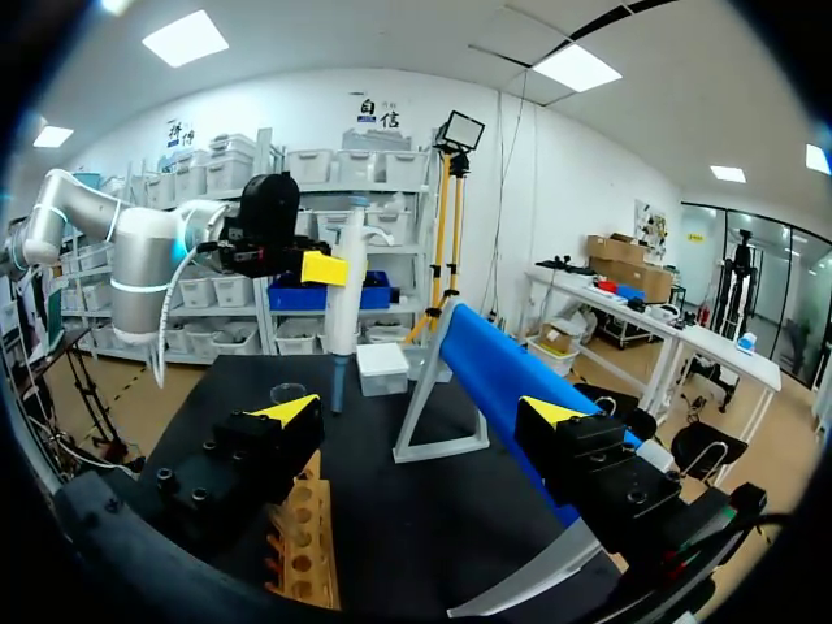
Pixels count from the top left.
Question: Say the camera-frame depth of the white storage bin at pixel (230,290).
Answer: 162.2 cm

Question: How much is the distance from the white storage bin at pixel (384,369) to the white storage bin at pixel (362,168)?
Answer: 152.3 cm

